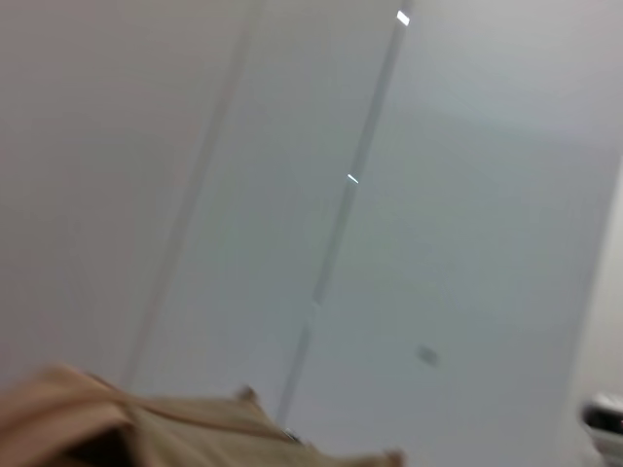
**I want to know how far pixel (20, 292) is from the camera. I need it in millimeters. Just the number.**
441

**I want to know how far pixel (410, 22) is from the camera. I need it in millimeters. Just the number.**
756

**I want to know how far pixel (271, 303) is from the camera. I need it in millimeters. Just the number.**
713

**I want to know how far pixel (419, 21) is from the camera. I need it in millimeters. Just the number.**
756

